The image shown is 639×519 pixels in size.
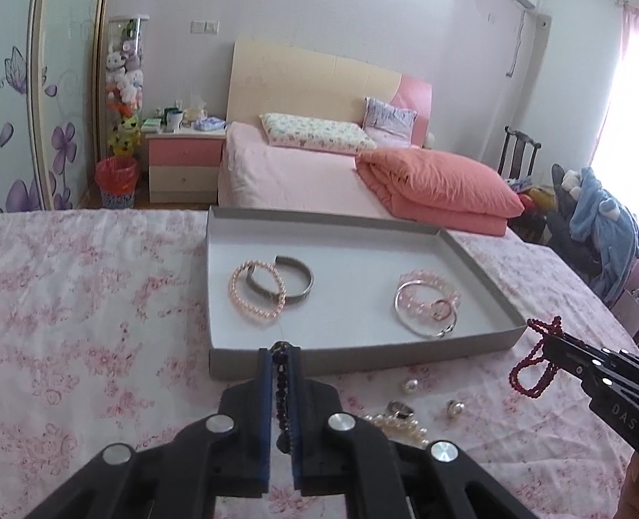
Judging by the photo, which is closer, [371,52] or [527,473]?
[527,473]

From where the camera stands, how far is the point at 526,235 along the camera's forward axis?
2305 mm

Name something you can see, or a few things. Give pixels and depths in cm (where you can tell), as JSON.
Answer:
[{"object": "silver bangle", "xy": [424, 311]}, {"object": "pink pearl bracelet", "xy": [256, 293]}, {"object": "orange quilt", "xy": [437, 187], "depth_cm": 124.9}, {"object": "black bead bracelet", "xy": [282, 401]}, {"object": "metal cuff", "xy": [291, 284], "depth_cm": 32.8}, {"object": "nightstand", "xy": [183, 163], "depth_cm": 176.0}]

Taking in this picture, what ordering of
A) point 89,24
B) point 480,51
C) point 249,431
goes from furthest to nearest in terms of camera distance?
point 480,51
point 89,24
point 249,431

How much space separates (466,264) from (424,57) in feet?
7.89

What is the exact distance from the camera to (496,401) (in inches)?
10.18

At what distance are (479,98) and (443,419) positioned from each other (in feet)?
9.95

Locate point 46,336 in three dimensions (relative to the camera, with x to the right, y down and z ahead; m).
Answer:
(-0.220, 0.061, 0.197)

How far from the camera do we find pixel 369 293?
0.35 meters

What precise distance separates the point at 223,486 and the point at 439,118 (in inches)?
114.33

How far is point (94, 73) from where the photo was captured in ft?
4.78

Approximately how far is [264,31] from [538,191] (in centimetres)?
216.3

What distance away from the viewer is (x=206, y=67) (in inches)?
70.09

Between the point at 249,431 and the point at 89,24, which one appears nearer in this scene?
the point at 249,431

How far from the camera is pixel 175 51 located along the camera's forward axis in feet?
5.39

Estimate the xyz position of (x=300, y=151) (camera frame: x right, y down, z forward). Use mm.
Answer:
(-93, -585, 1741)

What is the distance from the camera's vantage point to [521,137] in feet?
7.30

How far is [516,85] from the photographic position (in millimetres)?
2465
